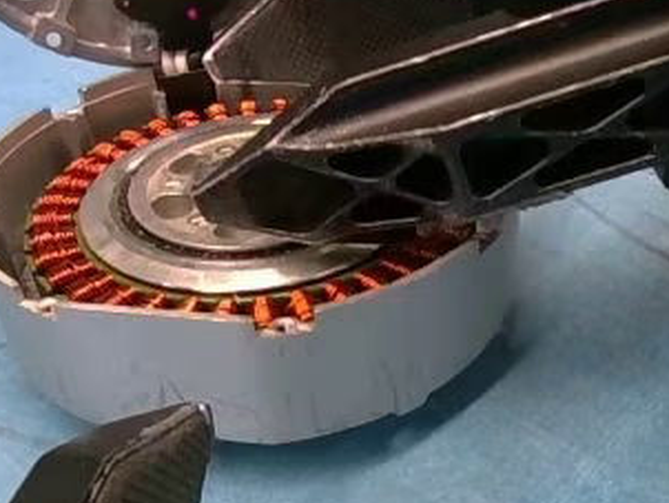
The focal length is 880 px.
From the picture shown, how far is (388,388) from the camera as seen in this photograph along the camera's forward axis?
0.449 feet

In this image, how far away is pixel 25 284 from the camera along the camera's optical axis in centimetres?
14.6

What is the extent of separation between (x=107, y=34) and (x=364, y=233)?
0.075 metres

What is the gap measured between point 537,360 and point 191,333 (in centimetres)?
6.7

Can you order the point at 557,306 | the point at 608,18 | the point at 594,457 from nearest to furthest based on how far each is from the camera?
the point at 608,18, the point at 594,457, the point at 557,306

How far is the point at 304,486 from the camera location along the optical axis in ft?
0.456

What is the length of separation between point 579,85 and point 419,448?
65mm

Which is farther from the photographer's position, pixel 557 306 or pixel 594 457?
pixel 557 306

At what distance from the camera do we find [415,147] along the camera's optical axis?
120 millimetres

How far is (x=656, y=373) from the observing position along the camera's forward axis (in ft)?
0.506

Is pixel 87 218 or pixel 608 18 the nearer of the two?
pixel 608 18

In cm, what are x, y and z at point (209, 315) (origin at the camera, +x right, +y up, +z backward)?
(-1.8, -1.0, -12.8)

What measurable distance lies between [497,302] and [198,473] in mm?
67

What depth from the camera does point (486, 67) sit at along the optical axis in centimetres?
11.8

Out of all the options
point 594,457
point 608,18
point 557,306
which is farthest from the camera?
point 557,306

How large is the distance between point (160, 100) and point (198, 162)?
1.14 inches

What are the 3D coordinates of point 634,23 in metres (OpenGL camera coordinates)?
(0.039, 0.030, -0.114)

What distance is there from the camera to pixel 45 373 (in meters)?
0.143

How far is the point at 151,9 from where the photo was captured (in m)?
0.182

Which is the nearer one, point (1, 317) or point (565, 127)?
point (565, 127)

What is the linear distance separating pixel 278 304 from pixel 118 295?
0.025 meters

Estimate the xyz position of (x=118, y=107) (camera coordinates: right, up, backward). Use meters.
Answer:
(-0.042, 0.027, -0.180)

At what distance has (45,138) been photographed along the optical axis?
172 mm
